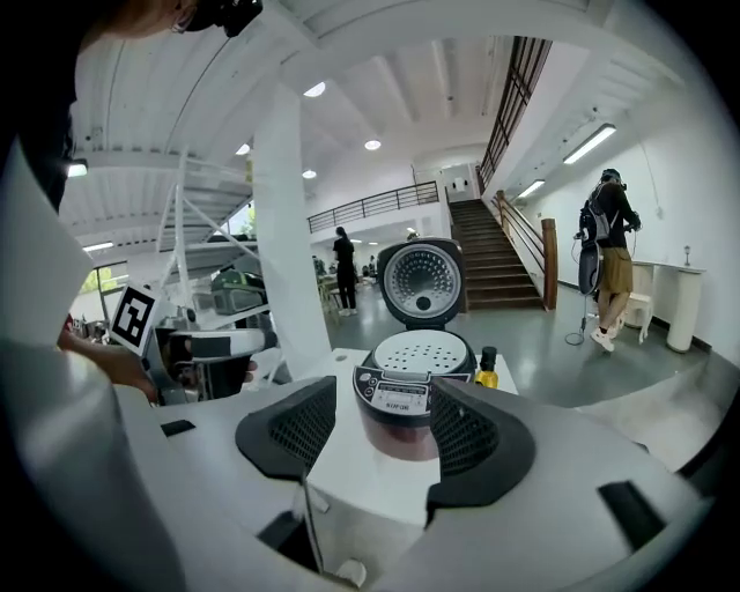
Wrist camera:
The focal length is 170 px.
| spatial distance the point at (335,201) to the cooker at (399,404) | 754 centimeters. |
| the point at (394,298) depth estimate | 57 centimeters. |
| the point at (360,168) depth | 567 centimeters. |
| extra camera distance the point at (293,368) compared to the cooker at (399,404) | 81 centimeters. |
